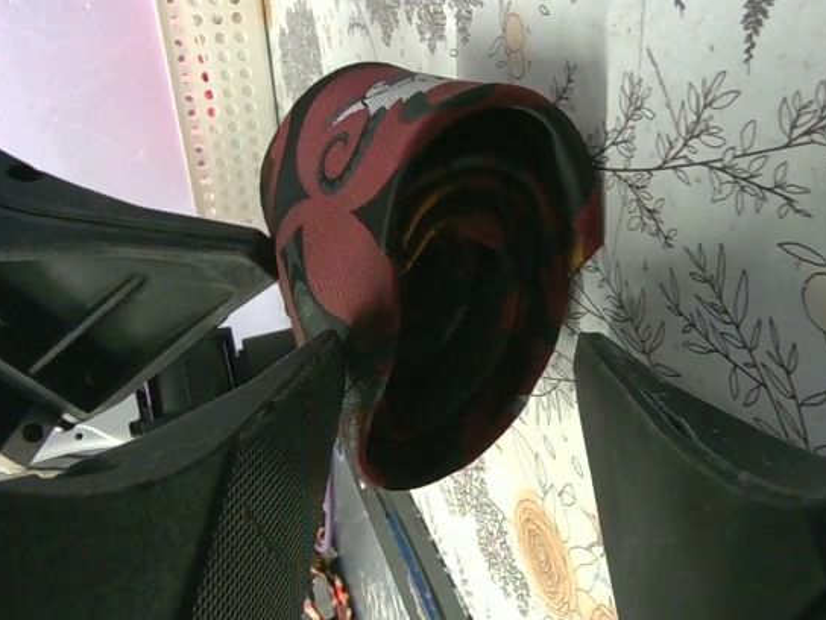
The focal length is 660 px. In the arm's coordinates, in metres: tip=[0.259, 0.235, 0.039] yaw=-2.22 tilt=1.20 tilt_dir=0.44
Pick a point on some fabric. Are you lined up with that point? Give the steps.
Fabric: pixel (433, 195)
Spot straight below the gripper: (461, 343)
Gap right in the picture ~ -0.009 m
Gap up in the picture ~ 0.033 m
Picture right, in the arm's axes = (cos(yaw), sin(yaw)) = (cos(-2.22), sin(-2.22)) = (-0.605, -0.797)
Picture up, in the arm's axes = (-sin(yaw), cos(yaw)) = (0.797, -0.605)
Move = gap right * picture right + gap up * picture up = -0.009 * (-0.605, -0.797) + 0.033 * (0.797, -0.605) = (0.032, -0.013) m
Goal = tip + move = (0.259, 0.235) + (0.032, -0.013) = (0.291, 0.222) m
Length of the move = sqrt(0.032**2 + (-0.013)**2) = 0.035 m
Lined up (within 0.02 m)? 0.035 >= 0.02, so no
